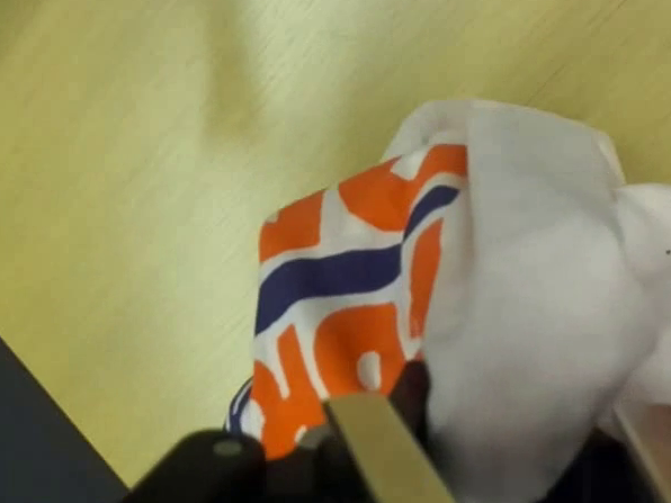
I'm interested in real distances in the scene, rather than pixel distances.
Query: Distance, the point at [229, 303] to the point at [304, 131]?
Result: 111 millimetres
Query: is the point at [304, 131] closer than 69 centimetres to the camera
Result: Yes
